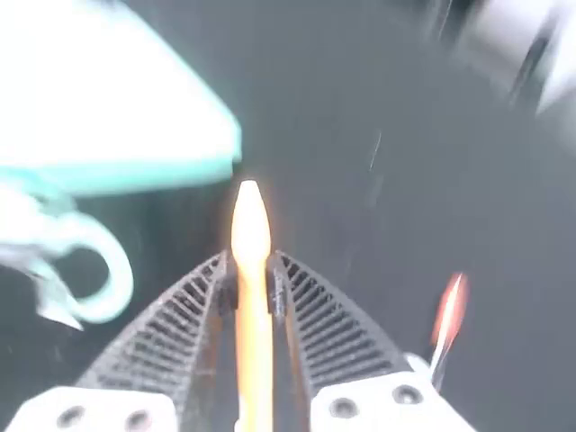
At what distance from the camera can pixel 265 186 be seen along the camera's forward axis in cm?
29.3

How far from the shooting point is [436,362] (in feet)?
0.893

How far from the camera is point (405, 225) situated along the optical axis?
0.309 metres

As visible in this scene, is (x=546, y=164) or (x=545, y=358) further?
(x=546, y=164)

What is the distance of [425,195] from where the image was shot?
1.063ft

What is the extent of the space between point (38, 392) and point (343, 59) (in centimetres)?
32.6

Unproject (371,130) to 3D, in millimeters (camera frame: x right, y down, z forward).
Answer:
(73, -66, 337)

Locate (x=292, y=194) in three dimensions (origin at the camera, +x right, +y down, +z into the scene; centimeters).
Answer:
(0.7, -1.2, 29.6)

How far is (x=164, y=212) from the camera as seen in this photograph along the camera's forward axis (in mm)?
267

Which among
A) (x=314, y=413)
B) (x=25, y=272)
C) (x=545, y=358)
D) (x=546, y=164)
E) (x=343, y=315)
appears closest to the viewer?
(x=314, y=413)

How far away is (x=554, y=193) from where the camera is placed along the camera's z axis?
0.359m

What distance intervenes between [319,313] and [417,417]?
1.38 inches

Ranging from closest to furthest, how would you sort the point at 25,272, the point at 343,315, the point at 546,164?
1. the point at 343,315
2. the point at 25,272
3. the point at 546,164

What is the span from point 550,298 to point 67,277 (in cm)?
34.0

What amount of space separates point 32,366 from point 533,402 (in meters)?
0.312

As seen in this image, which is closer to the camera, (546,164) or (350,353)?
(350,353)

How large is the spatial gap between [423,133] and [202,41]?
0.652ft

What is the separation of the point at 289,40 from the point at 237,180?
14.6 centimetres

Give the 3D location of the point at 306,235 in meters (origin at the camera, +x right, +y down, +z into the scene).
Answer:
(0.017, 0.017, 0.286)

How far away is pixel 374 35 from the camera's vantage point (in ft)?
1.251

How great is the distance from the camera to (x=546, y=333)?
0.990 ft

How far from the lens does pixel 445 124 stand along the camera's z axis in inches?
14.15

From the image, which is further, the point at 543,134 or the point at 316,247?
the point at 543,134
